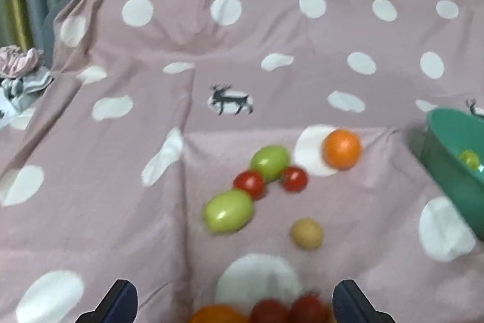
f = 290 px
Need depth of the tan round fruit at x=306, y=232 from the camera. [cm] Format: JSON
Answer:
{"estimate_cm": 24.3}
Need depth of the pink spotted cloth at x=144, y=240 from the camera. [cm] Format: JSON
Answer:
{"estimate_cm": 22.9}
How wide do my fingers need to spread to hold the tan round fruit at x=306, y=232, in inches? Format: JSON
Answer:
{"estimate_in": 1.2}
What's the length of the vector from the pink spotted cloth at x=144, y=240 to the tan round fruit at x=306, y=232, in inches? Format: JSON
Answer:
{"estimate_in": 5.3}
